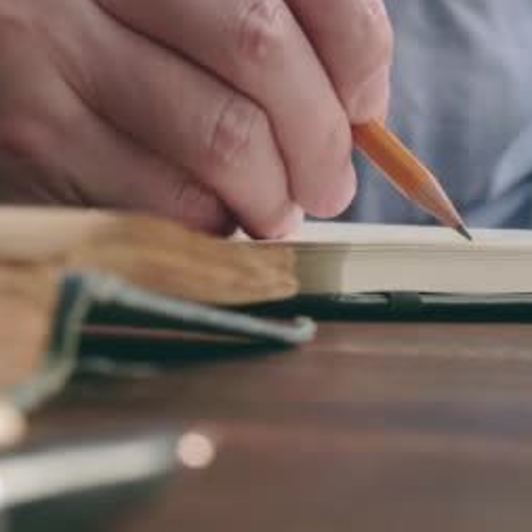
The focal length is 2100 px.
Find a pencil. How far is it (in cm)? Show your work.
Position in the image: (406, 173)
Opposite edges: (358, 125), (472, 238)
Apparent size = sqrt((472 - 358)^2 + (238 - 125)^2) = 161 px
True size ≈ 3.9 cm
Depth = focal length * true size / apparent size = 2100 * 3.9 / 161 = 50.9 cm
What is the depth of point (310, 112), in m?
0.491
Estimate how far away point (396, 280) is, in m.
0.463
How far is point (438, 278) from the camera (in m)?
0.468
